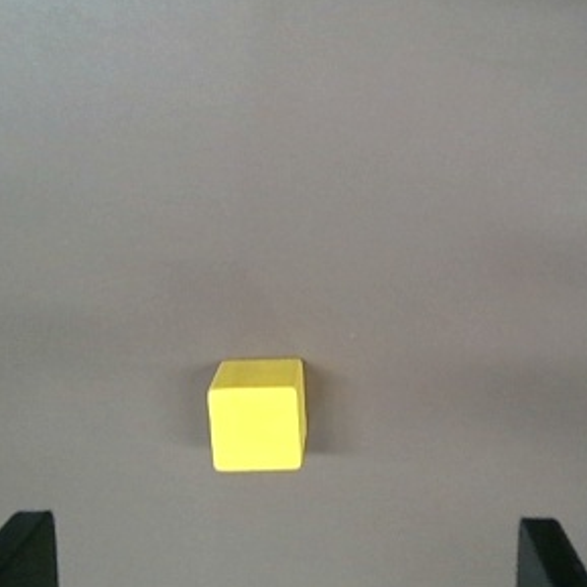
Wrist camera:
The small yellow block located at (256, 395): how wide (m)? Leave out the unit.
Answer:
0.053
